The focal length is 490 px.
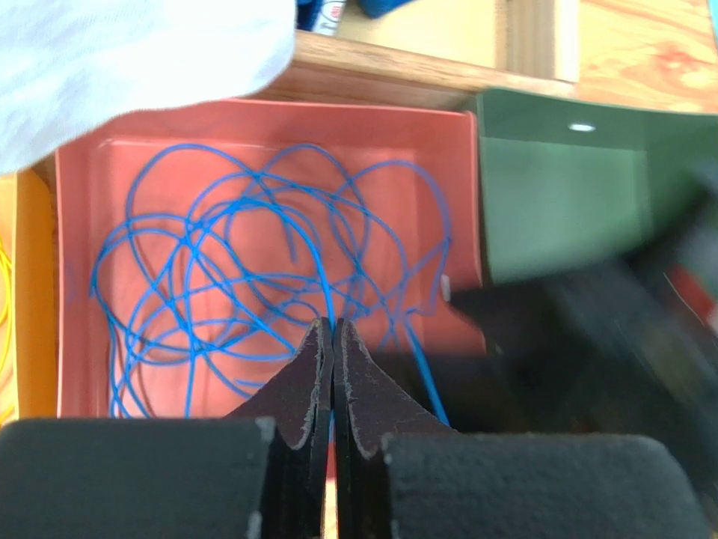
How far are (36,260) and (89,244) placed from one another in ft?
0.146

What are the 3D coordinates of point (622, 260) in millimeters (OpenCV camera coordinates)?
(93, -3, 176)

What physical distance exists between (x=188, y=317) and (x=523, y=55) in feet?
0.877

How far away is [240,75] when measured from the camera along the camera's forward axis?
12.6 cm

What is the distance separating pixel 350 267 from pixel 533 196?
0.144m

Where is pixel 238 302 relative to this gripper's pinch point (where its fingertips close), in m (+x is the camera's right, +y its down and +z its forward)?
(-0.060, -0.002, 0.122)

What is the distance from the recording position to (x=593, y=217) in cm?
35.9

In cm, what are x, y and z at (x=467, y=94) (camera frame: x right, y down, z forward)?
(6.1, -9.8, 27.7)

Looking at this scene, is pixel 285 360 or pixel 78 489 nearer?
pixel 78 489

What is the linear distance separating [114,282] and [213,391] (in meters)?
0.079

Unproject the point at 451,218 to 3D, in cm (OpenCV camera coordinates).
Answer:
(5.0, -2.8, 26.7)

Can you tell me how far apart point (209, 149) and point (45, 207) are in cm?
9.2

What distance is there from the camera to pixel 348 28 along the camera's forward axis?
0.299 meters

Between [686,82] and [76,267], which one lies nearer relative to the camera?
[76,267]

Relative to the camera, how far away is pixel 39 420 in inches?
1.28

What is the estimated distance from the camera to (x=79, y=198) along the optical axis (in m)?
0.236

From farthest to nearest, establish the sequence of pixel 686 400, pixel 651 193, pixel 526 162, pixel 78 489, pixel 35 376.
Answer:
pixel 651 193 → pixel 526 162 → pixel 35 376 → pixel 686 400 → pixel 78 489

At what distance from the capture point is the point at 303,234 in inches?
11.07

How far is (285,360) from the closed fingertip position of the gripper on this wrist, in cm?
13.8

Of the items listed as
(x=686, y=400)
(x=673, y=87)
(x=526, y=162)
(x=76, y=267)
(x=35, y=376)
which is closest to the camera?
(x=686, y=400)

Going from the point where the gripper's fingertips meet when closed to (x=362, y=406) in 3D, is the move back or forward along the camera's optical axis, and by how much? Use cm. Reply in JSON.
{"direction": "back", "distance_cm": 6.5}

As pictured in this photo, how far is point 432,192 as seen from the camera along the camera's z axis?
0.937 feet

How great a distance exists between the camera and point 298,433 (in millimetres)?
70

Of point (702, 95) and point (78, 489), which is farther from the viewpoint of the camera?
point (702, 95)

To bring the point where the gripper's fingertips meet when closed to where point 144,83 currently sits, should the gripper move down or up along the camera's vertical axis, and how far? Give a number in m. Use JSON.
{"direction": "up", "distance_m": 0.063}

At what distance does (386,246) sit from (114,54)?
22.0 cm

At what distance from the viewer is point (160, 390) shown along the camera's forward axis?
0.254 meters
